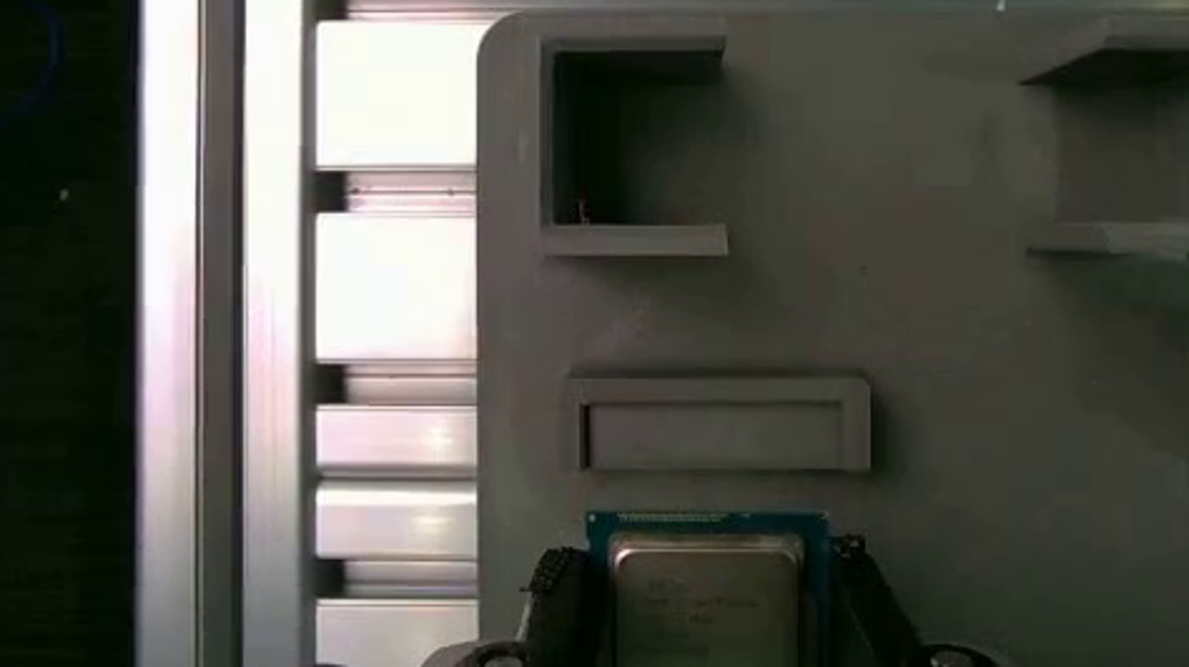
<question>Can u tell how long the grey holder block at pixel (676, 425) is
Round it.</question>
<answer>6cm</answer>
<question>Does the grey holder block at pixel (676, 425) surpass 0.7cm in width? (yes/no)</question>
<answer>yes</answer>
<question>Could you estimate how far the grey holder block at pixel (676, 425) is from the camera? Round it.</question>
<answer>19cm</answer>
